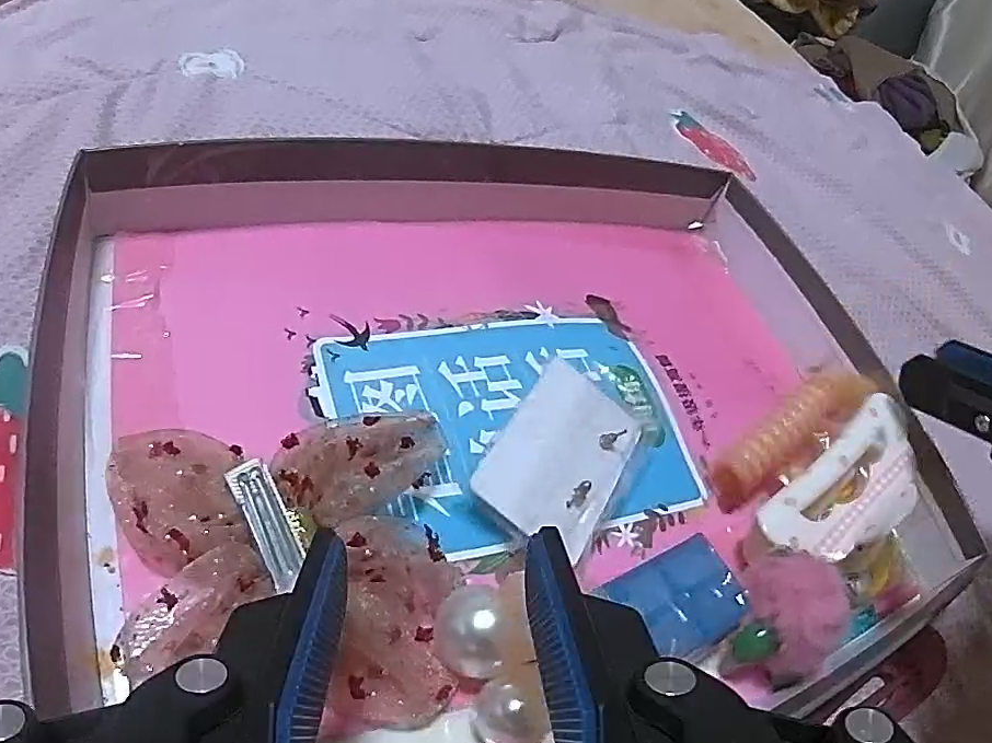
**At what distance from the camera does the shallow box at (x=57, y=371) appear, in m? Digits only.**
0.165

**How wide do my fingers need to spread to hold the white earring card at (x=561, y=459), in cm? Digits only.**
4.3

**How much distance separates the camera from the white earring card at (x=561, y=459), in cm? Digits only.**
20.0

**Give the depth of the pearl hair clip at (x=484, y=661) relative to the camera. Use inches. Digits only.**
5.9

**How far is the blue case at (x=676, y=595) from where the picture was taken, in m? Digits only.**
0.165

